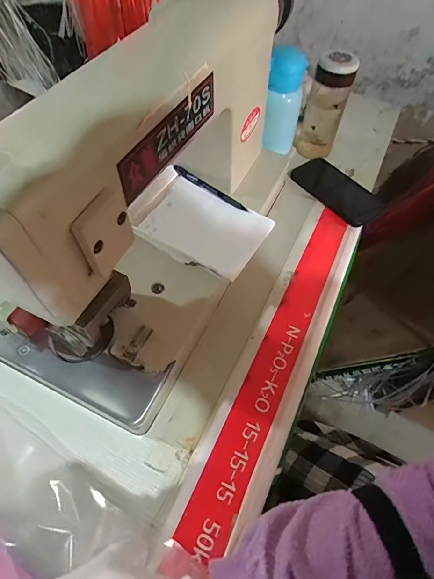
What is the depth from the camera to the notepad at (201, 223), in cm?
53.0
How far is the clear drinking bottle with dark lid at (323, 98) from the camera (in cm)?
64.5
